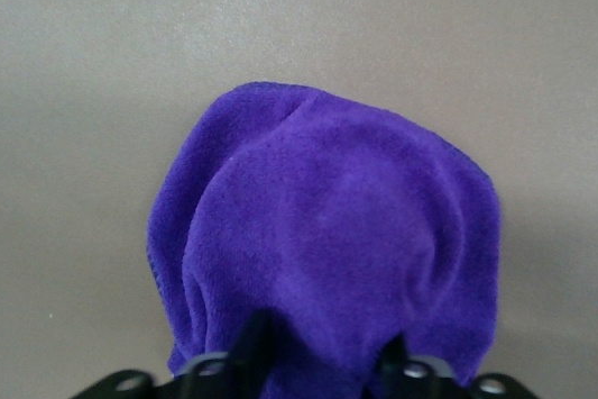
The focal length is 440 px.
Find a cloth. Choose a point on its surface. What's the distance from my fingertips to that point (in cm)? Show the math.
Where the fingertips would meet: at (327, 335), depth ≈ 16.4 cm
Cloth: at (306, 203), depth ≈ 14.4 cm
Forward = object depth - fingertip depth = 14.4 - 16.4 = -2.0 cm
Right of the fingertips ≈ -0.6 cm
Down from the fingertips ≈ -5.1 cm
Straight-line distance = sqrt(forward^2 + right^2 + down^2) = sqrt((-2.0)^2 + (-0.6)^2 + (-5.1)^2) = 5.5 cm
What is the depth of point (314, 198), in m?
0.144
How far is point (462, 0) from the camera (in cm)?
17.3
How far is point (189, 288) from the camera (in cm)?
15.9
